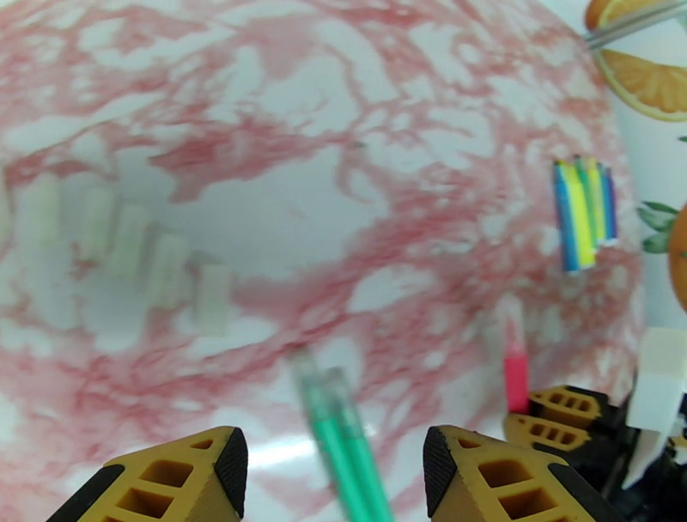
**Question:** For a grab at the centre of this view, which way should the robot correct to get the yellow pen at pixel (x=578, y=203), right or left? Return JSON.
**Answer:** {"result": "right"}

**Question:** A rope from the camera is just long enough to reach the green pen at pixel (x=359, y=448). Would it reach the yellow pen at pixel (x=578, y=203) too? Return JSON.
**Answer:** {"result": "no"}

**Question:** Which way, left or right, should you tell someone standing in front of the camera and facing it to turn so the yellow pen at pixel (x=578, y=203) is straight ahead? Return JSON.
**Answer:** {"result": "left"}

